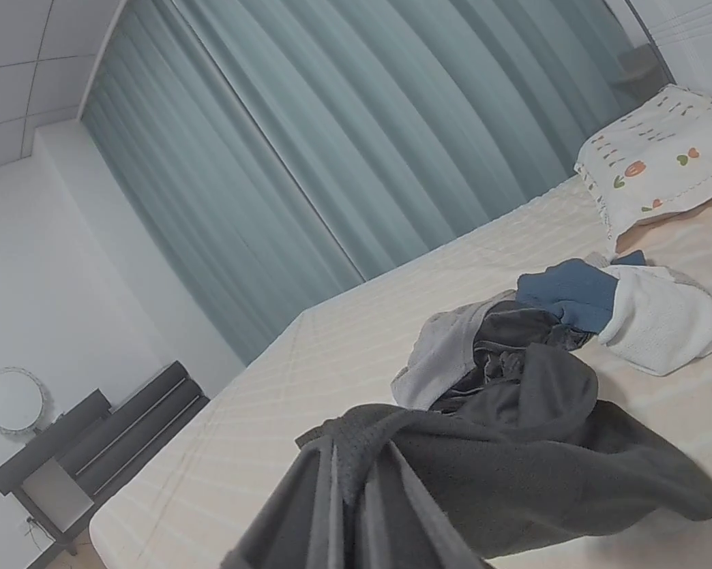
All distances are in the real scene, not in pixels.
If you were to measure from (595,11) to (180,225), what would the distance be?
2889 millimetres

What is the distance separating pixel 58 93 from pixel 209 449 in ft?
9.90

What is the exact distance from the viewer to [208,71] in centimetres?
179.6

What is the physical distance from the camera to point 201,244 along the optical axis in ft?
8.38

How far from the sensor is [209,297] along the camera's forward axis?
2.83 meters

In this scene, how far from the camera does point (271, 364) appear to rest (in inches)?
55.72

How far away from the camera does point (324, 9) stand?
4.576 feet

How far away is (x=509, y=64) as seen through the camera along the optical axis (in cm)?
124.4

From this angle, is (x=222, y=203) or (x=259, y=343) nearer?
(x=222, y=203)

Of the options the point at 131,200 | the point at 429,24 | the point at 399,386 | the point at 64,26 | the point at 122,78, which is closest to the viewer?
the point at 399,386

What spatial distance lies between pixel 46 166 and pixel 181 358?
2.09 metres

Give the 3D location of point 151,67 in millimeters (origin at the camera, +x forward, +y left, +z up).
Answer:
(1942, 1414, 1488)

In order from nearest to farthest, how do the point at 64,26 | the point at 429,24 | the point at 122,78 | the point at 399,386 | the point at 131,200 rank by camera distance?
the point at 399,386 → the point at 429,24 → the point at 64,26 → the point at 122,78 → the point at 131,200

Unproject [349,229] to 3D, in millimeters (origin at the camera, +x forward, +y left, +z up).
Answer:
(1947, 35, 305)

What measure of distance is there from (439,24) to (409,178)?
0.72m

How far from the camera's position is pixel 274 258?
2291 millimetres

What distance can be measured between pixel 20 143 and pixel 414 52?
3300mm

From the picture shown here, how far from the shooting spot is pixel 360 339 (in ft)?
3.55

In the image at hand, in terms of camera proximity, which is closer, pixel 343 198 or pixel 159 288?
pixel 343 198

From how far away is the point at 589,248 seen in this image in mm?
660

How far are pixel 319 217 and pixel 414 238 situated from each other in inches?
22.15

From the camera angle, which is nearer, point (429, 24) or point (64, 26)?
point (429, 24)

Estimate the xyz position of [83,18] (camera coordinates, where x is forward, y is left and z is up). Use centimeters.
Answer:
(159.9, 185.5, 179.1)
